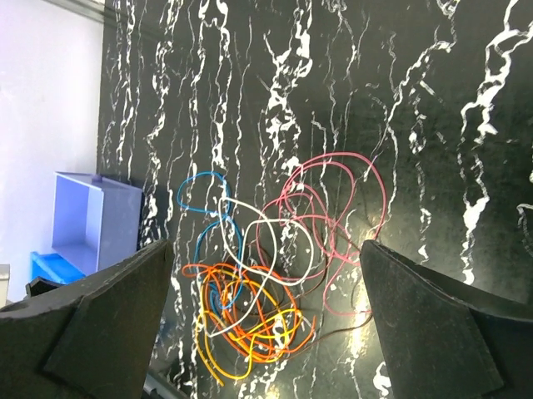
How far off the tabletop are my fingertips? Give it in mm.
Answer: I'd estimate 201 millimeters.
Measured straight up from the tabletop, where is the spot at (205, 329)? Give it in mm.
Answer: It's 0 millimeters up.
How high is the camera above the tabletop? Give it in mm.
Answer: The camera is at 316 millimeters.
